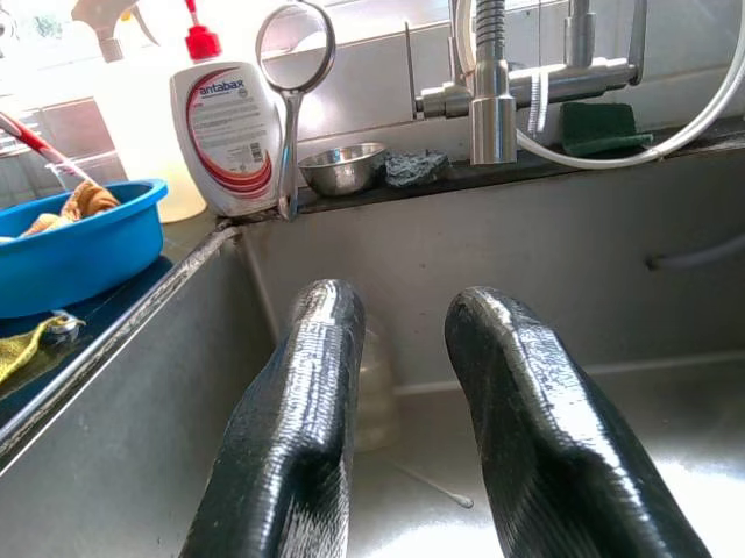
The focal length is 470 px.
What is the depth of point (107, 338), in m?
0.26
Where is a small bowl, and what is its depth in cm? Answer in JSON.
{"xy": [342, 171], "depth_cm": 42.0}
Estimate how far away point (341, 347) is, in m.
0.07
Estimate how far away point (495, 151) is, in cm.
23.7
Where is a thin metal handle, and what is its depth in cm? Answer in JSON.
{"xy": [637, 45], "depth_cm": 38.0}
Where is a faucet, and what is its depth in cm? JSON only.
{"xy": [586, 76], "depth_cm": 38.5}
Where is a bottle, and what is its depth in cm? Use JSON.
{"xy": [226, 116], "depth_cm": 40.4}
